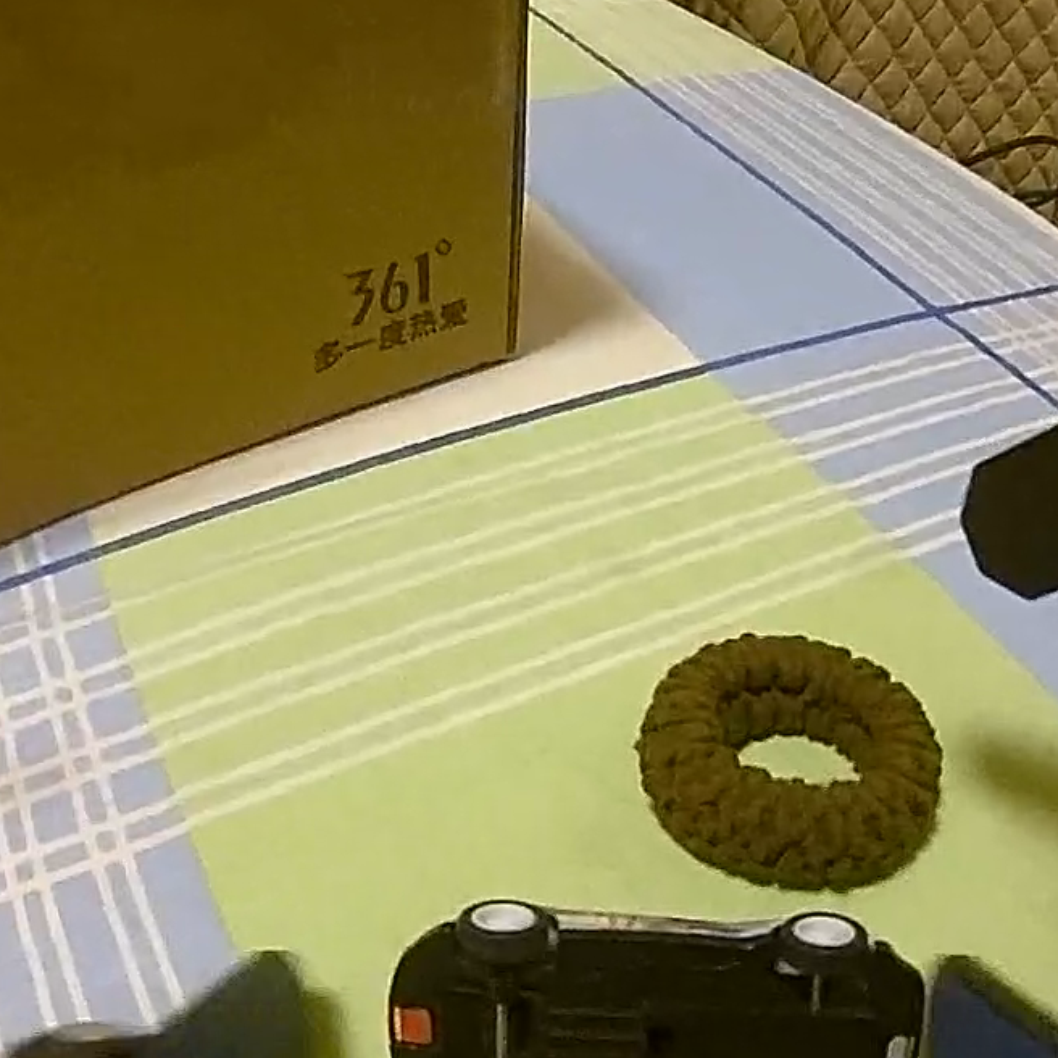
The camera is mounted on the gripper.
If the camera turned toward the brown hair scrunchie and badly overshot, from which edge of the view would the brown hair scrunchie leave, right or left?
left
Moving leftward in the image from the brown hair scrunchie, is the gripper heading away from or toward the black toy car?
toward
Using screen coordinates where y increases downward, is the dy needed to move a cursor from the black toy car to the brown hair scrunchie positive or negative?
negative
